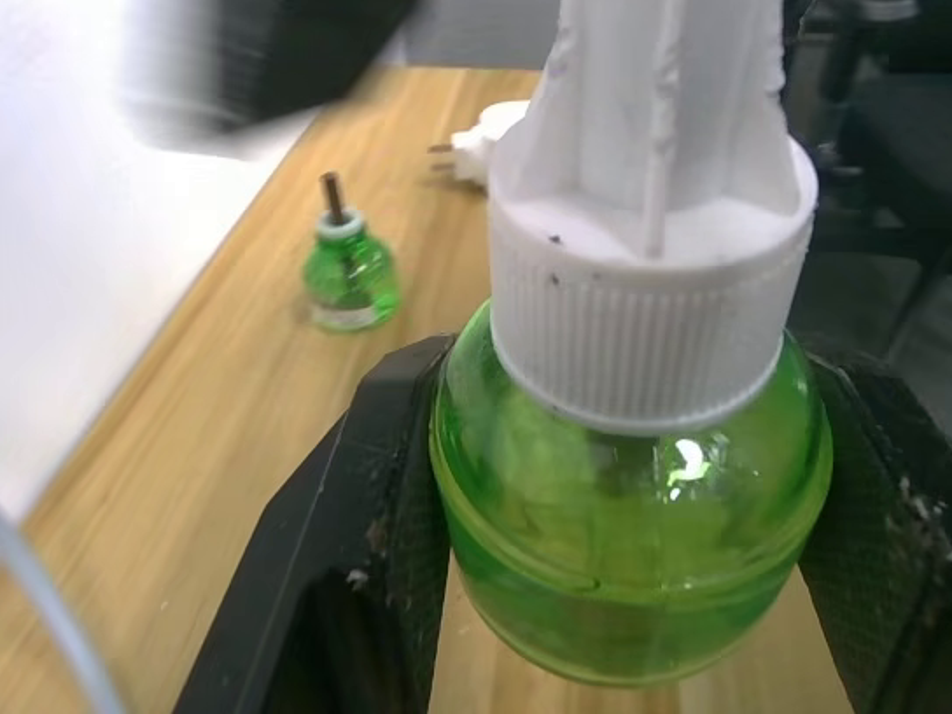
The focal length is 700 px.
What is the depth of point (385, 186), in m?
0.42
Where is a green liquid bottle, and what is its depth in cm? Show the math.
Position in the image: (620, 557)
Edges: (438, 483), (812, 522)
Size in pixels = √((812 - 438)² + (522 - 483)²) = 376 px
True size ≈ 3.6 cm
Depth = focal length × true size / size in pixels = 700 × 3.6 / 376 = 6.7 cm
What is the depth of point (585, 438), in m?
0.06
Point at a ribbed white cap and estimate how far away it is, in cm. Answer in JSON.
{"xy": [625, 286], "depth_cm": 5.3}
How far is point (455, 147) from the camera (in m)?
0.41
